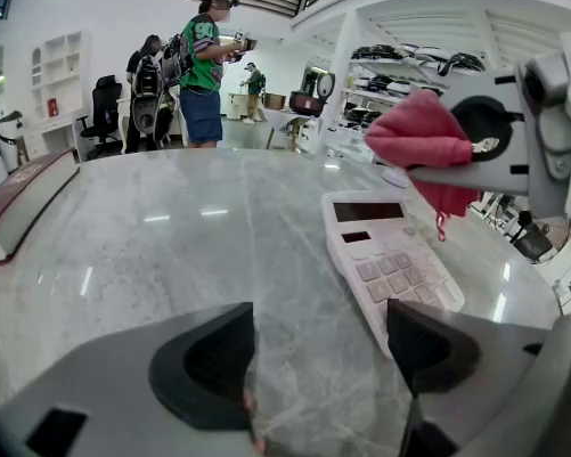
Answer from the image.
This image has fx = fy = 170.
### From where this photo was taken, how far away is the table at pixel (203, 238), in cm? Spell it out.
sixteen centimetres

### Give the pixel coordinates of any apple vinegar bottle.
not found

